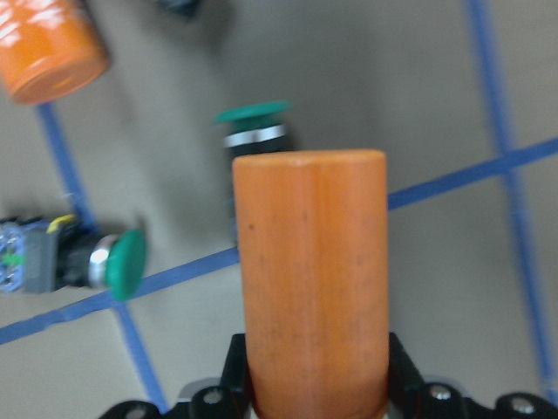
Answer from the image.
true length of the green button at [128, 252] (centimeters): 4
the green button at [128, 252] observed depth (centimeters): 20
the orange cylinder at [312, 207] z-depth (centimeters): 10
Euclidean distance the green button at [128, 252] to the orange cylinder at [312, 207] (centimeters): 13
